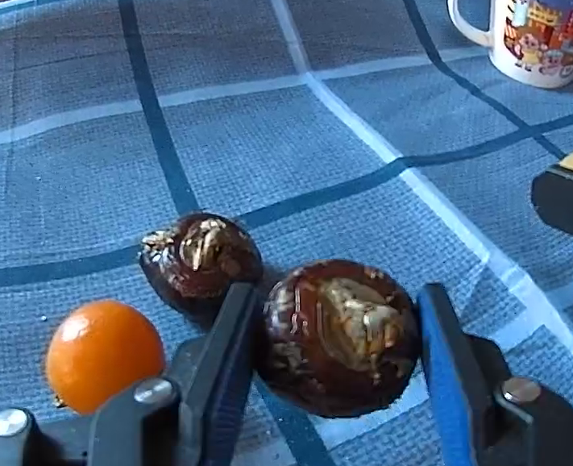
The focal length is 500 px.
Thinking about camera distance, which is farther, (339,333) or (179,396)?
(339,333)

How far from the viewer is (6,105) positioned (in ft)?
0.837

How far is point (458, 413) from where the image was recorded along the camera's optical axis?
78mm

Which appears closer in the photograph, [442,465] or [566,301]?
[442,465]

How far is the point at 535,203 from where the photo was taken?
0.424ft

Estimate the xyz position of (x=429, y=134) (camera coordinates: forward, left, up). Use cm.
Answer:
(27.1, -8.2, 5.6)

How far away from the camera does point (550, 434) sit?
2.62 inches

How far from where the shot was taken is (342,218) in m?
0.220

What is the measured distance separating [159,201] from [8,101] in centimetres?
12.7

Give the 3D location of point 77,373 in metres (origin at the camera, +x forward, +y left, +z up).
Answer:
(0.136, 0.063, -0.043)

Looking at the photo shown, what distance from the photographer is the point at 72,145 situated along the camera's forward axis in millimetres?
249

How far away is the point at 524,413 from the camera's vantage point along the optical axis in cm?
7.3

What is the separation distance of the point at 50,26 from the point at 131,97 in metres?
0.084

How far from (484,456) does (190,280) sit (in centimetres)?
12.0

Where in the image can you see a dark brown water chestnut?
(340, 347)

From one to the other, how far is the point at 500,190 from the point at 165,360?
181 mm

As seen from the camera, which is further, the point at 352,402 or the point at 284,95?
the point at 284,95

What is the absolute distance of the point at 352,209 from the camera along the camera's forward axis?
22.4 centimetres
